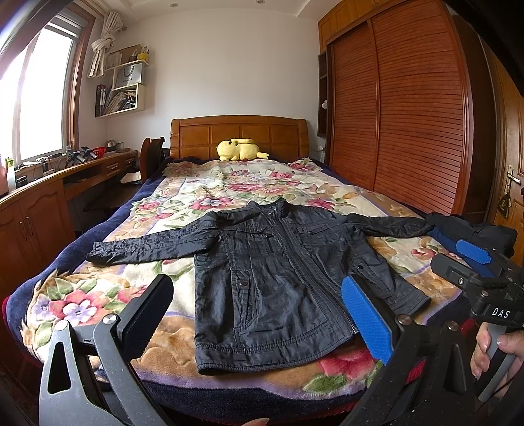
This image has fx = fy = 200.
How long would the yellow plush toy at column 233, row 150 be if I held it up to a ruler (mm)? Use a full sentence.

Taking its longest dimension, the yellow plush toy at column 233, row 150 measures about 382 millimetres.

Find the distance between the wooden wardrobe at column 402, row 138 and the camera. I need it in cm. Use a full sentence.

The estimated depth of the wooden wardrobe at column 402, row 138 from the camera is 85.2 centimetres.

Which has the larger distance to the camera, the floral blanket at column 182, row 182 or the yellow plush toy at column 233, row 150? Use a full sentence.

Of the pair the floral blanket at column 182, row 182 and the yellow plush toy at column 233, row 150, the one farther out is the yellow plush toy.

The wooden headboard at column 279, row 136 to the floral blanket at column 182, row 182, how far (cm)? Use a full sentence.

Going straight from the wooden headboard at column 279, row 136 to the floral blanket at column 182, row 182 covers 116.3 centimetres.

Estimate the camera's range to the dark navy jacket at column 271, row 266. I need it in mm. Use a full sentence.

The camera is separated from the dark navy jacket at column 271, row 266 by 480 millimetres.

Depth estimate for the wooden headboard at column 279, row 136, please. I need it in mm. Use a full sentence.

The wooden headboard at column 279, row 136 appears at a camera distance of 1969 millimetres.

